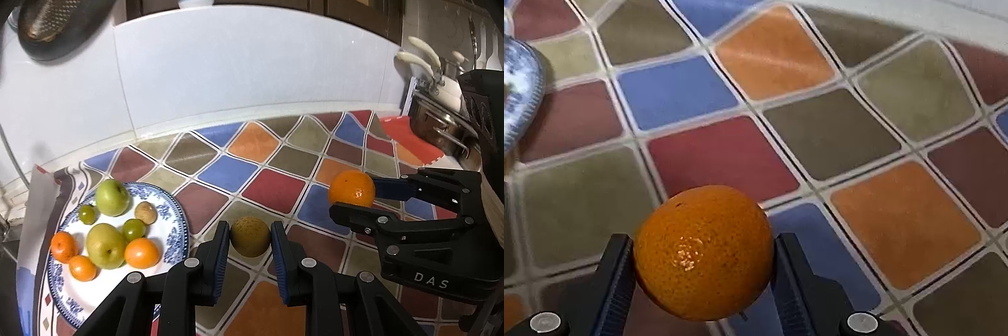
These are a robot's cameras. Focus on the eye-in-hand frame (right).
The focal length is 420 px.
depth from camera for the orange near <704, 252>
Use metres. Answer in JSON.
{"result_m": 0.099}
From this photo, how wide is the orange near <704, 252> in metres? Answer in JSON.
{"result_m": 0.038}
